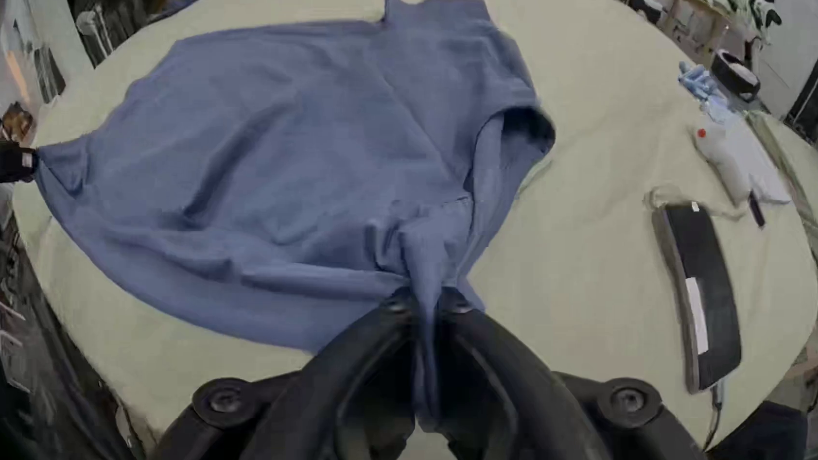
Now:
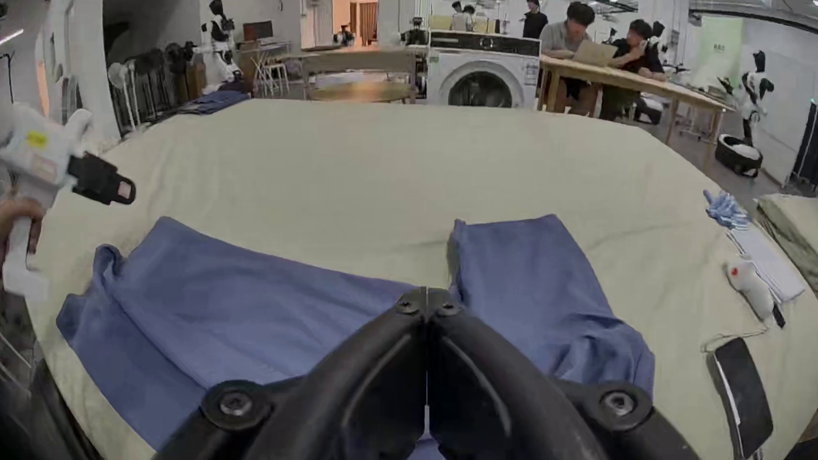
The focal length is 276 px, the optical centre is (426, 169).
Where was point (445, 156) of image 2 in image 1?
out of view
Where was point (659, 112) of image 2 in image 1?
[658, 13]
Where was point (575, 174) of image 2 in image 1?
[520, 14]
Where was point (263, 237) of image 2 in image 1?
hidden
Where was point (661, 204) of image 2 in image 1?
[619, 54]
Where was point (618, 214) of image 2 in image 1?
[559, 48]
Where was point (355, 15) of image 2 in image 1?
out of view
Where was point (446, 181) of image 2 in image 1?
[370, 16]
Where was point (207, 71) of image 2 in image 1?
out of view
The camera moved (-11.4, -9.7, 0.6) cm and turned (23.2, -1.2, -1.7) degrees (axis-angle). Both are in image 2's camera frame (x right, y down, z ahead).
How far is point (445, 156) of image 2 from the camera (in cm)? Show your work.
In image 1: out of view, so can't triangulate
Depth ~ 57.2 cm
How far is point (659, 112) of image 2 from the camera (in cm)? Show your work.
In image 1: (658, 13)
Lens distortion: too large to triangulate
Depth ~ 305.0 cm
